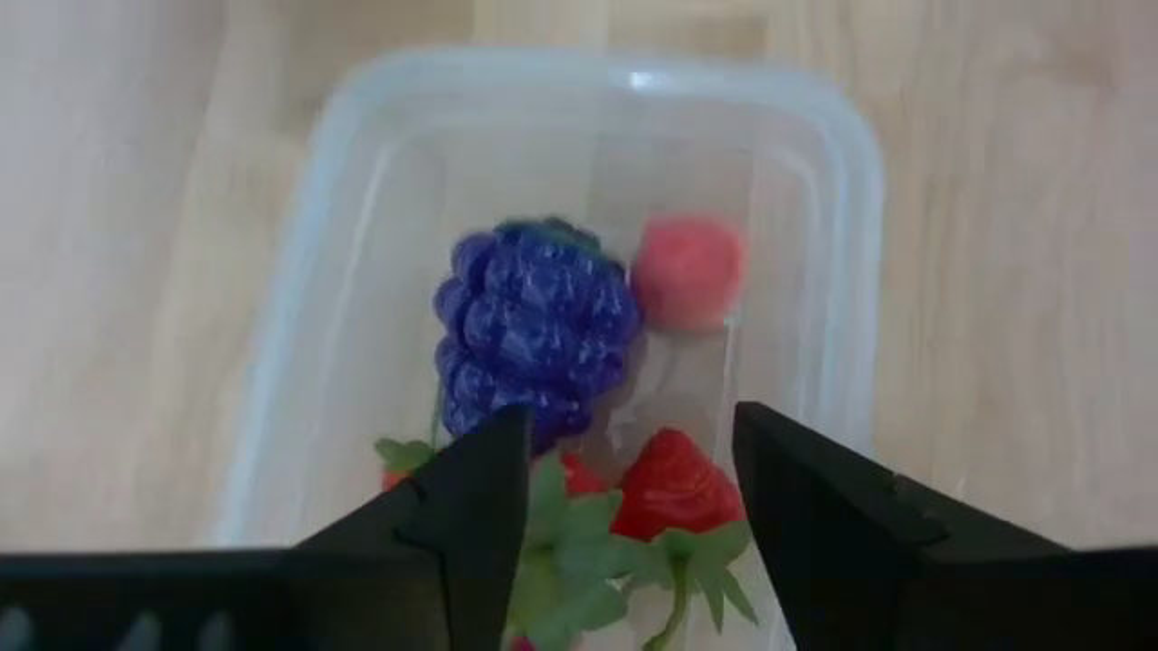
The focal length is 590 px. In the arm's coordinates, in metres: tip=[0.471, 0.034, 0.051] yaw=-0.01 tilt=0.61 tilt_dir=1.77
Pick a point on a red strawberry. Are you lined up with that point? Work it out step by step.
Red strawberry: at (681, 496)
Going straight down, the gripper lands at: (645, 442)
Gap right in the picture ~ 0.008 m
Gap up in the picture ~ -0.012 m
Picture right, in the arm's axes = (cos(yaw), sin(yaw)) = (cos(-0.01), sin(-0.01)) = (1.000, -0.010)
Picture up, in the arm's axes = (-sin(yaw), cos(yaw)) = (0.010, 1.000)
Move = gap right * picture right + gap up * picture up = 0.008 * (1.000, -0.010) + (-0.012) * (0.010, 1.000) = (0.008, -0.012) m
Goal = tip + move = (0.471, 0.034) + (0.008, -0.012) = (0.479, 0.022) m
Length of the move = sqrt(0.008**2 + (-0.012)**2) = 0.014 m
Lined up (within 0.02 m)? 0.014 < 0.02, so yes
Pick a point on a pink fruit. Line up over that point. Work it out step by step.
Pink fruit: at (690, 259)
Going straight down, the gripper lands at: (645, 442)
Gap right in the picture ~ 0.013 m
Gap up in the picture ~ 0.042 m
Picture right, in the arm's axes = (cos(yaw), sin(yaw)) = (cos(-0.01), sin(-0.01)) = (1.000, -0.010)
Picture up, in the arm's axes = (-sin(yaw), cos(yaw)) = (0.010, 1.000)
Move = gap right * picture right + gap up * picture up = 0.013 * (1.000, -0.010) + 0.042 * (0.010, 1.000) = (0.013, 0.042) m
Goal = tip + move = (0.471, 0.034) + (0.013, 0.042) = (0.484, 0.076) m
Length of the move = sqrt(0.013**2 + 0.042**2) = 0.044 m
Lined up before the move (within 0.02 m)? 0.044 >= 0.02, so no
